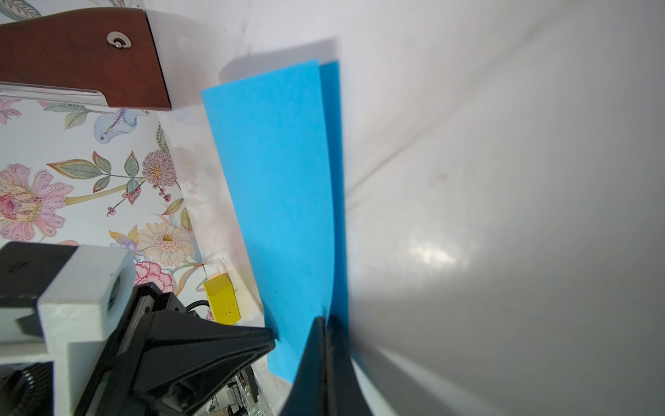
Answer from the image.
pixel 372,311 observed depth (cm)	7.3
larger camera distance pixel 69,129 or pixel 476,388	pixel 69,129
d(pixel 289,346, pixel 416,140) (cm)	15.2
